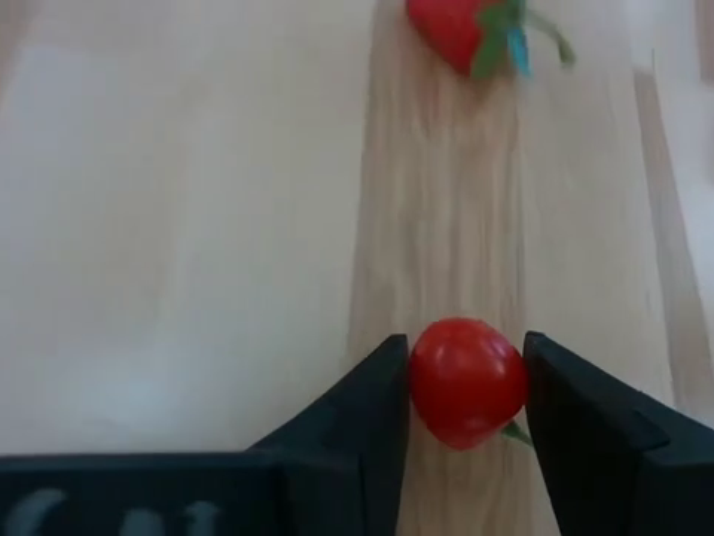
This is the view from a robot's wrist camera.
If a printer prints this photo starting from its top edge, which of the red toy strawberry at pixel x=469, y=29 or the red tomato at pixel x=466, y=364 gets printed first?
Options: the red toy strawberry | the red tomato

the red toy strawberry

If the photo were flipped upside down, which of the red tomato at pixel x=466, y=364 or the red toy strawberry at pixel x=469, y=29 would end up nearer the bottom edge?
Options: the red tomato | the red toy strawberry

the red toy strawberry

